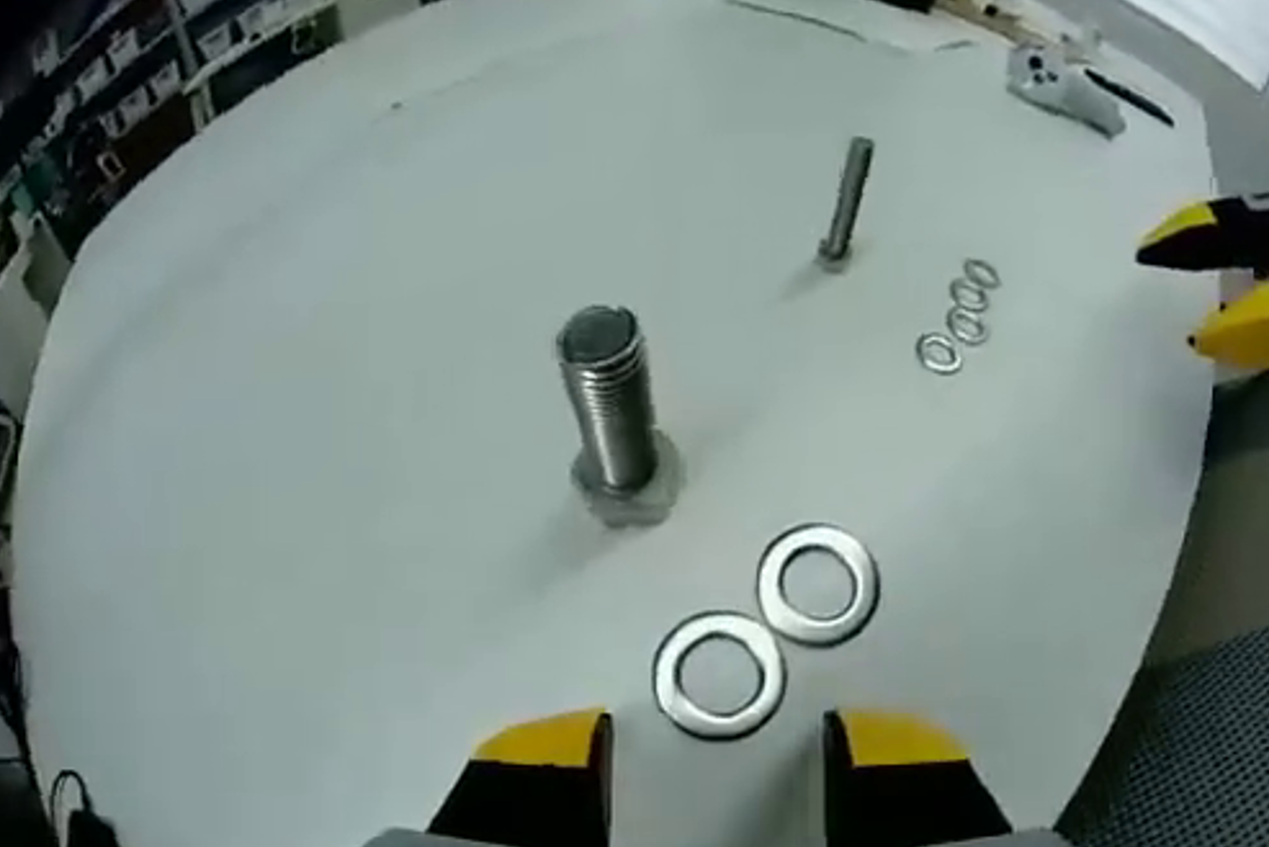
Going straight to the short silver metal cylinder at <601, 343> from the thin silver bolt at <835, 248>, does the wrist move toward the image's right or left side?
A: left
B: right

A

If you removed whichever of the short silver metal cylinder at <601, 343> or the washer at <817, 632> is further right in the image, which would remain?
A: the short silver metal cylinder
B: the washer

A

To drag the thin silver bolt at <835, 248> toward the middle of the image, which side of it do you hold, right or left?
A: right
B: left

B

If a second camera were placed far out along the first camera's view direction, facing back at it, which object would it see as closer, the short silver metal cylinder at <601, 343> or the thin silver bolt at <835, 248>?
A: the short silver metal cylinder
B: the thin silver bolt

B

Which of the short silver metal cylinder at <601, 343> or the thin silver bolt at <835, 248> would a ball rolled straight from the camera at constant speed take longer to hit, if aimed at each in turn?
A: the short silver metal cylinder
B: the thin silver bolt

B

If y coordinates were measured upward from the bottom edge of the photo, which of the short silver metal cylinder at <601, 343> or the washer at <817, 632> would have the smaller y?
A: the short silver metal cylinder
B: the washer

B

